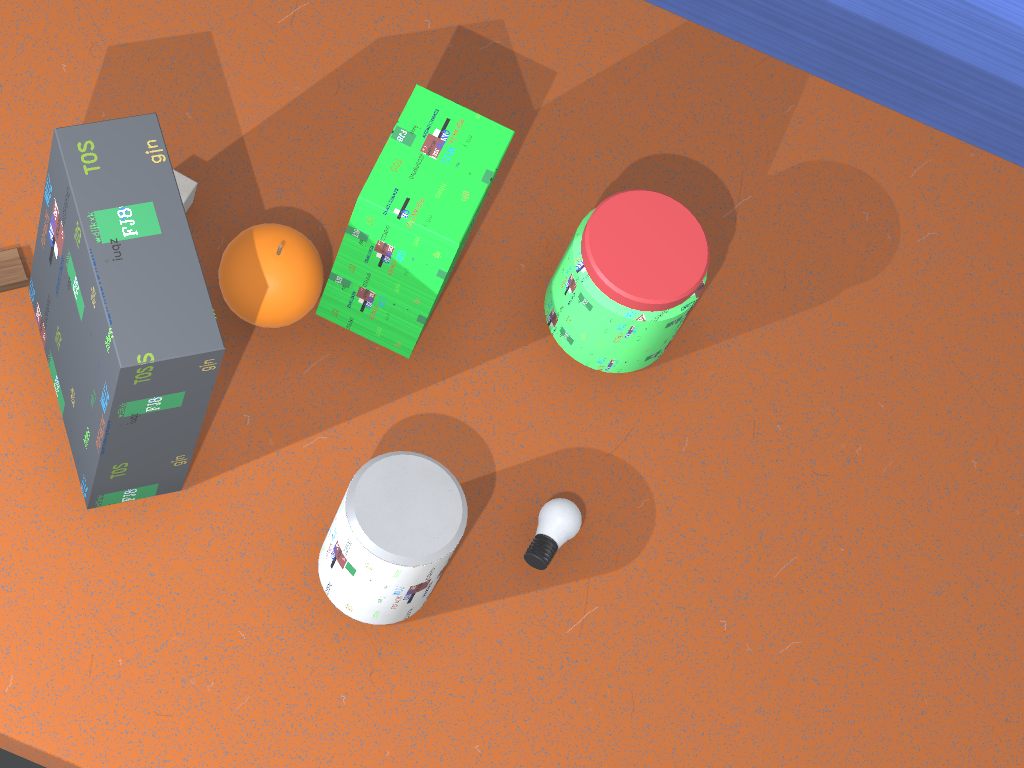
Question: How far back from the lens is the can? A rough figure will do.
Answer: 1.7 m

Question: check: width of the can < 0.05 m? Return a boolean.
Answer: False

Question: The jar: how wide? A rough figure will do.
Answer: 0.1 m

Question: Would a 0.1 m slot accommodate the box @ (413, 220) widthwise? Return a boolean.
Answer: True

